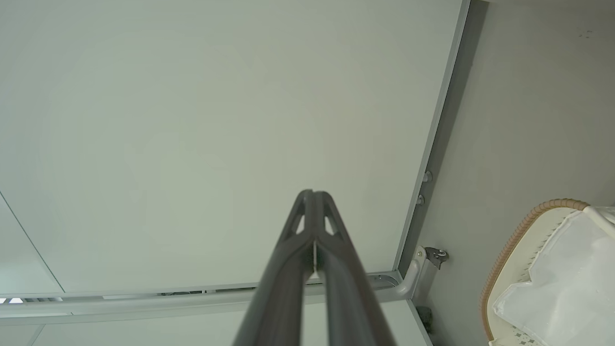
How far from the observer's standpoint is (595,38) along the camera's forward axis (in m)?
0.411

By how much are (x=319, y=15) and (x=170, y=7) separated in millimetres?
309

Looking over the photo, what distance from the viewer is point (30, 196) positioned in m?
0.724

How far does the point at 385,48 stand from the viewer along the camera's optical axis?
2.089 feet

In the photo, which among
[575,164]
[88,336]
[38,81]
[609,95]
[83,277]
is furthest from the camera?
[83,277]

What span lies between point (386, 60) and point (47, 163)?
0.887 m

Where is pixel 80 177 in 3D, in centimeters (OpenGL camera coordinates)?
(-60.4, -1.3, -71.7)

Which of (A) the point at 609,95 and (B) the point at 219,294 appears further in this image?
(B) the point at 219,294

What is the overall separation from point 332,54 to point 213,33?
26.4 cm

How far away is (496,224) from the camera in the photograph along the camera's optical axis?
24.61 inches

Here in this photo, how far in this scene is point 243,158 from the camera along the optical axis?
74.9cm

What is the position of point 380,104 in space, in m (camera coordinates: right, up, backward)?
(0.183, 0.173, -0.704)

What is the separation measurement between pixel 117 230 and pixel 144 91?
1.483 feet

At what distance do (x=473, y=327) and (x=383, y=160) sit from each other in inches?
19.13

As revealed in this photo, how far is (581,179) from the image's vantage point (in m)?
0.439

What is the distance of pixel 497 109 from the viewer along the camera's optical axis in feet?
2.033

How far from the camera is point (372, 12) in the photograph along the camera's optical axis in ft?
1.957

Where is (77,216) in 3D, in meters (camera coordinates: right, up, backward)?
(-0.666, -0.127, -0.777)

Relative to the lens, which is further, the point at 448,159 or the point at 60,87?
the point at 448,159

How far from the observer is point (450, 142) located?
2.596ft

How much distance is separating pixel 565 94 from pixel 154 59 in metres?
0.801

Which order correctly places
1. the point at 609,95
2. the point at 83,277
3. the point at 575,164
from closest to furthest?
the point at 609,95, the point at 575,164, the point at 83,277
